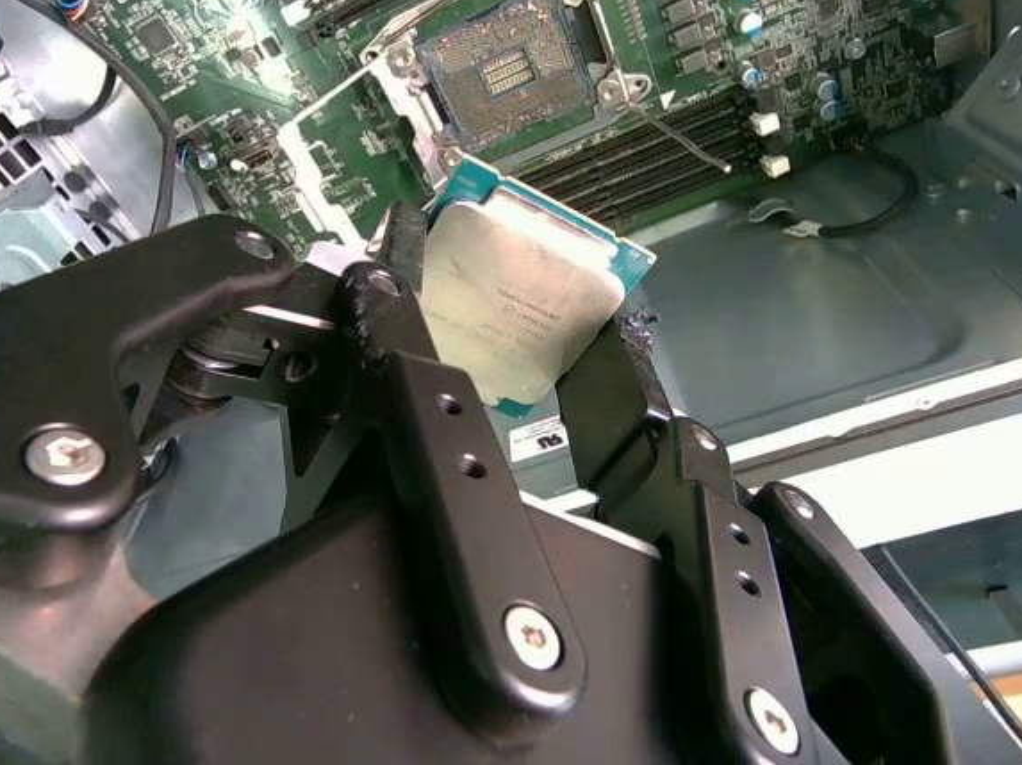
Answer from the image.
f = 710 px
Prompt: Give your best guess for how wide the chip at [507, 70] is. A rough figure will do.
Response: 0.06 m

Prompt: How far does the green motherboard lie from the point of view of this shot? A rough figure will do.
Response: 0.28 m

